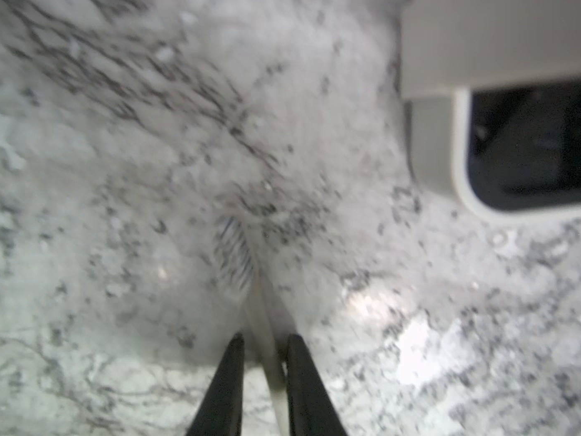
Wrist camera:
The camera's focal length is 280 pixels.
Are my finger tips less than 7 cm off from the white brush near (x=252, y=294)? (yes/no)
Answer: yes
